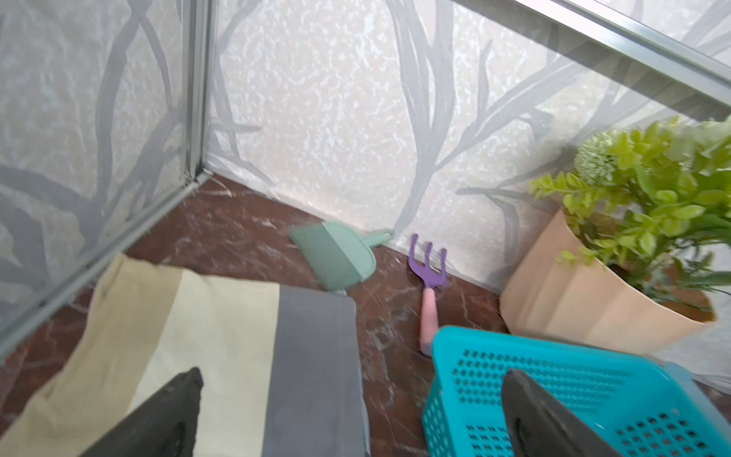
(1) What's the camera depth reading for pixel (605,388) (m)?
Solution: 0.418
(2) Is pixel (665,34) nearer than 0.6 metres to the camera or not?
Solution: Yes
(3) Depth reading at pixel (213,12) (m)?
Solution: 0.411
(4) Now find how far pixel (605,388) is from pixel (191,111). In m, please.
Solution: 0.693
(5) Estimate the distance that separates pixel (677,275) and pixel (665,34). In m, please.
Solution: 0.301
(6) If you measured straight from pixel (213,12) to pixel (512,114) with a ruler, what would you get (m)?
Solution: 0.449
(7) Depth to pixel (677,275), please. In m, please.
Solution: 0.459
